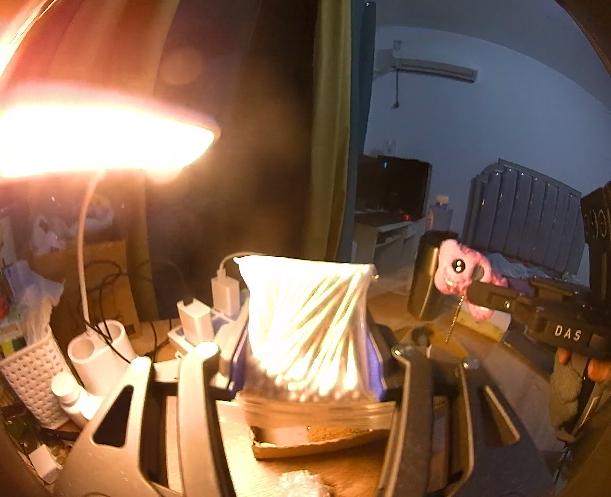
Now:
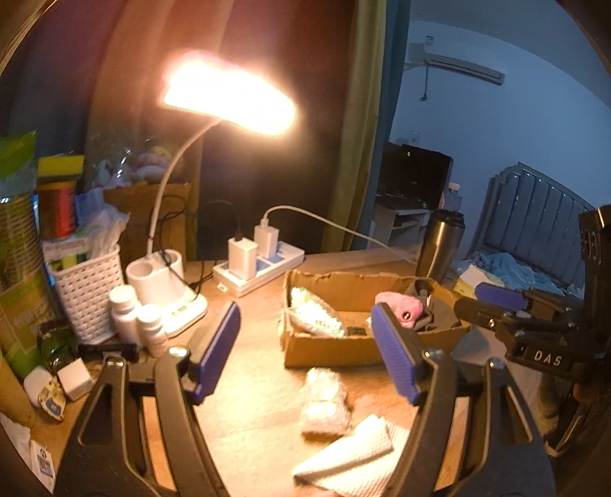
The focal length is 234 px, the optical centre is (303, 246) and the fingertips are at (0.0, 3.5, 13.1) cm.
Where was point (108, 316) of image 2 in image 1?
[58, 402]
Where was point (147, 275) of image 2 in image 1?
[89, 357]
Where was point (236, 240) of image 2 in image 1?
[185, 304]
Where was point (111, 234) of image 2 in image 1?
[40, 314]
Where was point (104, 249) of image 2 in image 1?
[37, 333]
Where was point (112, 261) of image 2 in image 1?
[46, 347]
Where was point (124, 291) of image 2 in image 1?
[65, 381]
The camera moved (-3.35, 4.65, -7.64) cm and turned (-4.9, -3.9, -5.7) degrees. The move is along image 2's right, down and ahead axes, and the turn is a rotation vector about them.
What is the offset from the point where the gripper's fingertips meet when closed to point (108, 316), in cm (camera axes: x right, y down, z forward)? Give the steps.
In image 1: (58, 402)
Lens distortion: too large to triangulate
Estimated depth ≈ 20.3 cm
Right of the camera ≈ -23.9 cm
Down from the camera ≈ 8.6 cm
From the fingertips = (right, down, depth) − fingertips = (-23.9, 8.6, 20.3) − (0.0, 3.5, 13.1) = (-23.9, 5.1, 7.2) cm
Between the fingers? no
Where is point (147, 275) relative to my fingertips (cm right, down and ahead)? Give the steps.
In image 1: (89, 357)
Lens distortion: too large to triangulate
Estimated depth ≈ 26.5 cm
Right of the camera ≈ -21.1 cm
Down from the camera ≈ 3.9 cm
From the fingertips = (right, down, depth) − fingertips = (-21.1, 3.9, 26.5) − (0.0, 3.5, 13.1) = (-21.1, 0.4, 13.4) cm
Between the fingers? no
